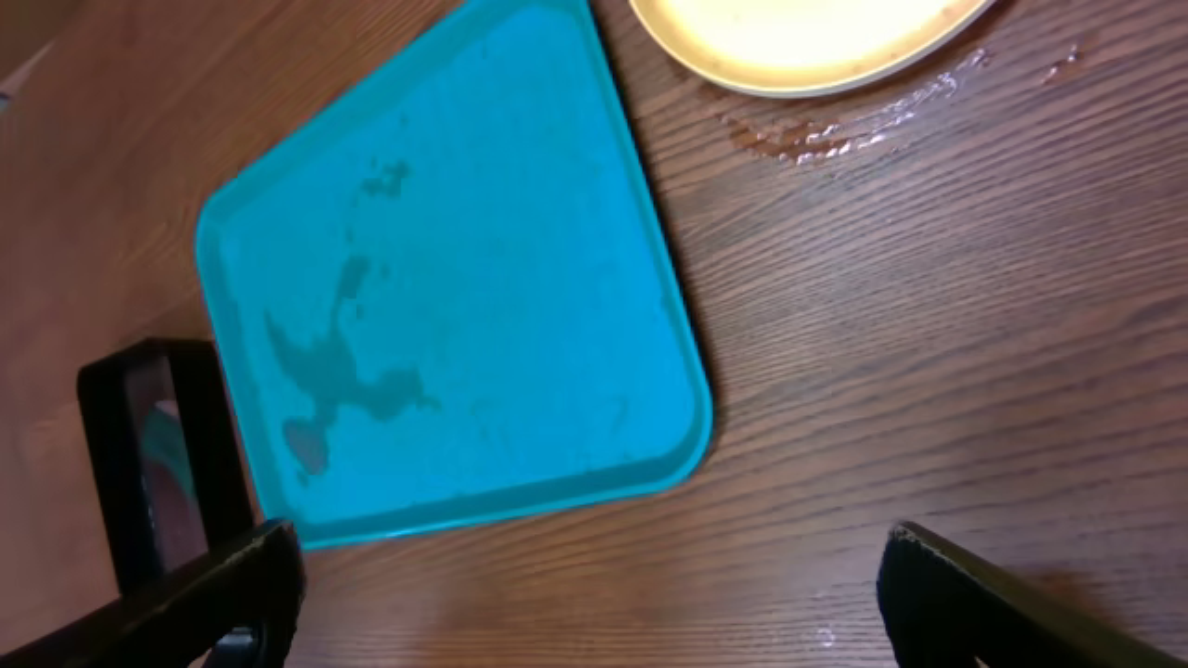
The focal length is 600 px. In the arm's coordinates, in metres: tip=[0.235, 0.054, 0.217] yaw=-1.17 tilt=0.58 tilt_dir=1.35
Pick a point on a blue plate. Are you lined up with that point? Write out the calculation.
Blue plate: at (468, 386)
Spot straight below the gripper: (807, 360)
Offset right in the image ~ -0.211 m
Offset up in the image ~ -0.034 m
Image right, in the arm's axes = (cos(yaw), sin(yaw)) = (cos(-1.17), sin(-1.17)) = (0.390, -0.921)
Image up, in the arm's axes = (-sin(yaw), cos(yaw)) = (0.921, 0.390)
Move = offset right * image right + offset up * image up = -0.211 * (0.390, -0.921) + (-0.034) * (0.921, 0.390) = (-0.114, 0.181) m
Goal = tip + move = (0.235, 0.054) + (-0.114, 0.181) = (0.121, 0.235) m
Length of the move = sqrt((-0.114)**2 + 0.181**2) = 0.214 m
Lined up (within 0.02 m)? 0.214 >= 0.02, so no
